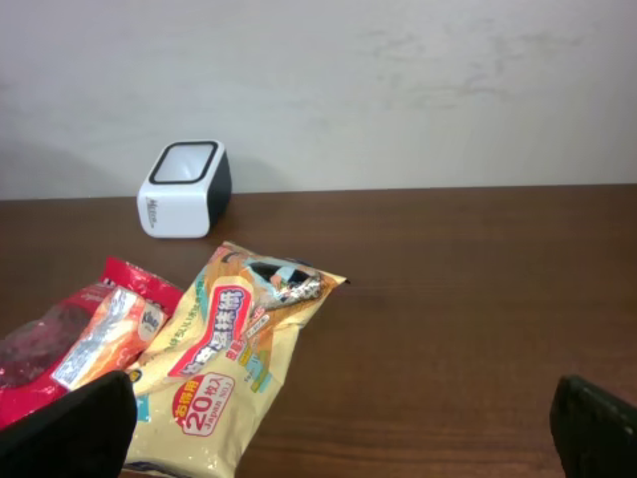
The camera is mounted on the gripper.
Input: How much distance separates the camera from point 125,393?
[1] 9 cm [2] 5 cm
Output: [1]
Input: Looking from the camera, how much further away is point 93,71 than point 270,357?
[1] 20 cm [2] 30 cm [3] 13 cm [4] 9 cm
Output: [2]
Input: Find the distance between point 114,243 and the camera.
[1] 55 cm [2] 87 cm
Output: [1]
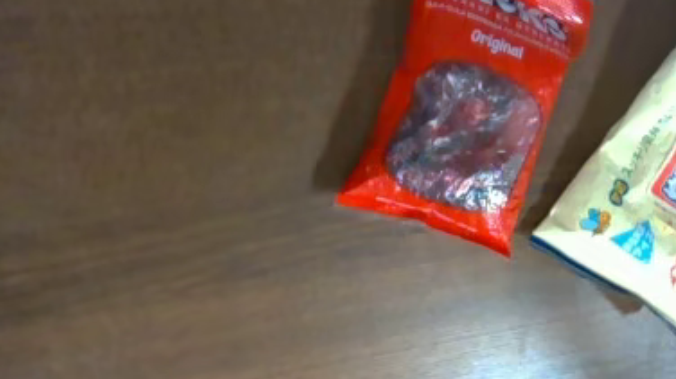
Input: How much distance separates the camera from point 335,212?
[1] 62 cm [2] 34 cm
Output: [2]
Input: Find the distance between point 173,85 and the camera.
[1] 32 cm [2] 80 cm [3] 50 cm
Output: [1]
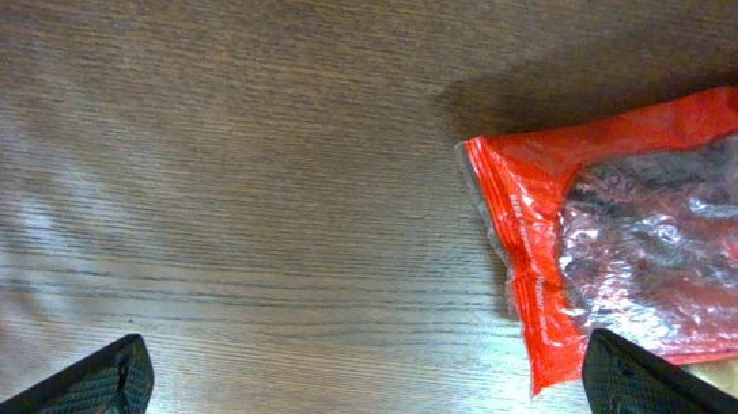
Input: How much distance separates the camera from point 207,331?
[1] 20 cm [2] 10 cm [3] 81 cm [4] 40 cm
Output: [1]
Input: Find the distance between point 545,159 and the camera.
[1] 7 cm [2] 14 cm [3] 2 cm [4] 4 cm
Output: [2]
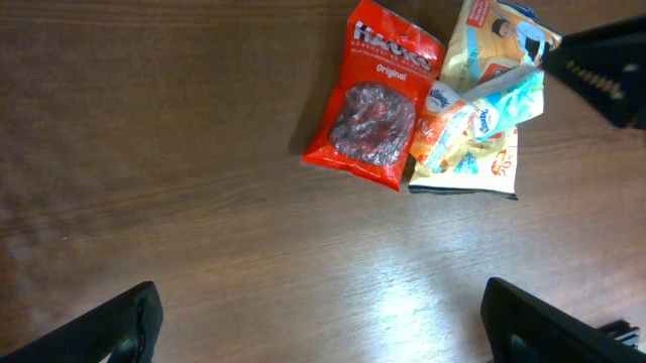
Input: How much distance separates the camera from point 74,120?
[1] 17 cm [2] 28 cm
Output: [2]
Input: Find the distance between point 170,146 and the camera.
[1] 30 cm [2] 8 cm [3] 16 cm [4] 59 cm
Output: [1]
